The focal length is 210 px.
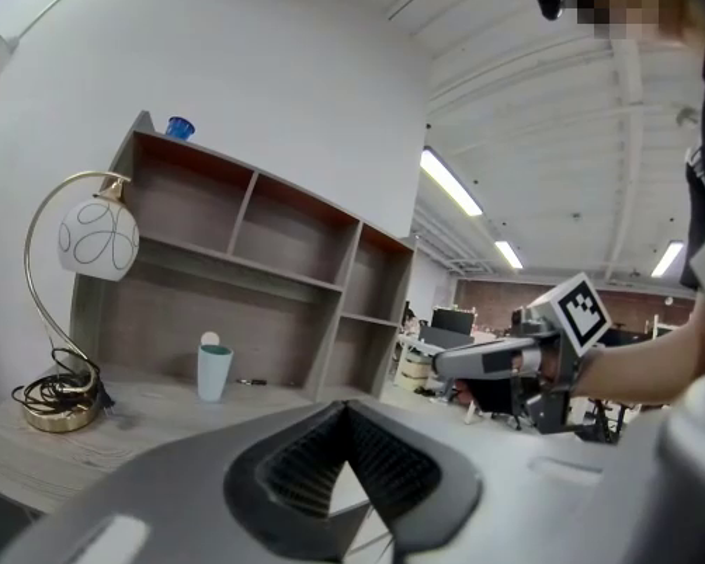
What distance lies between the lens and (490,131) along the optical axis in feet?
5.25

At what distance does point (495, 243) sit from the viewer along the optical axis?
3.28 meters

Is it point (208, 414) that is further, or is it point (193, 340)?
point (193, 340)

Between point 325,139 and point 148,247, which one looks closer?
point 148,247

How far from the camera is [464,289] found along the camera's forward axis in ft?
16.99

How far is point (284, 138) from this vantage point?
1.935ft

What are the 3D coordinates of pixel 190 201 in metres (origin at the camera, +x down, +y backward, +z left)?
(-0.219, -0.451, 0.414)

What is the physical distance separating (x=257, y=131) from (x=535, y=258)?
5090 millimetres

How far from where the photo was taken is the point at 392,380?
2.74 m

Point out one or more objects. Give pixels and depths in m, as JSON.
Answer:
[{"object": "cup", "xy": [212, 371], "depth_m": 0.389}]

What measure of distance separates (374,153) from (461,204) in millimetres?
1866

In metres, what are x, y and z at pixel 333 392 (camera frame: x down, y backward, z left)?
(0.378, -0.665, 0.062)

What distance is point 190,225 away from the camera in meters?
0.46

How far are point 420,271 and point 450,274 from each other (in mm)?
1200

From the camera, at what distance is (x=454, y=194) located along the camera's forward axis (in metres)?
2.10

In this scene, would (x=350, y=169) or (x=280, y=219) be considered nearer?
(x=280, y=219)

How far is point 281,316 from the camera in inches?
24.04

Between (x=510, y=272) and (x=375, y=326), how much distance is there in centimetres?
510.4
